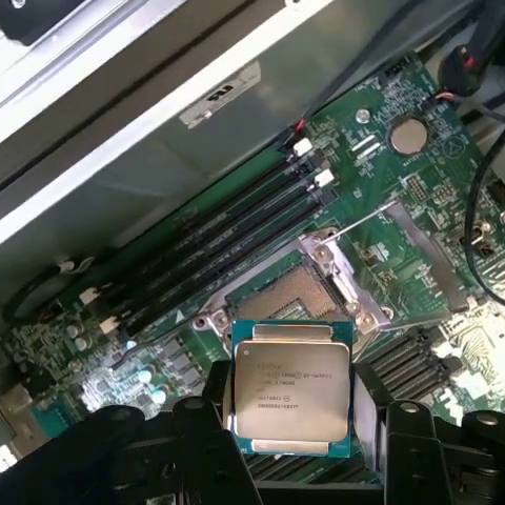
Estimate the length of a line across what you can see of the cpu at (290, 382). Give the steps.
Actual span ≈ 4.5 cm
Edges: (288, 454), (292, 321)
Span in the image = sqrt((292 - 288)^2 + (454 - 321)^2) = 133 px
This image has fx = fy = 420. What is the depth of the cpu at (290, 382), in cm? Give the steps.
Depth = focal length * actual span / span in the image = 420 * 4.5 / 133 = 14.2 cm
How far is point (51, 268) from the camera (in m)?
0.215
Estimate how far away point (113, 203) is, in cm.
17.3
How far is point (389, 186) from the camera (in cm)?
24.2
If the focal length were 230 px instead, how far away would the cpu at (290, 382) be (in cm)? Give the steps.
Depth = focal length * actual span / span in the image = 230 * 4.5 / 133 = 7.8 cm
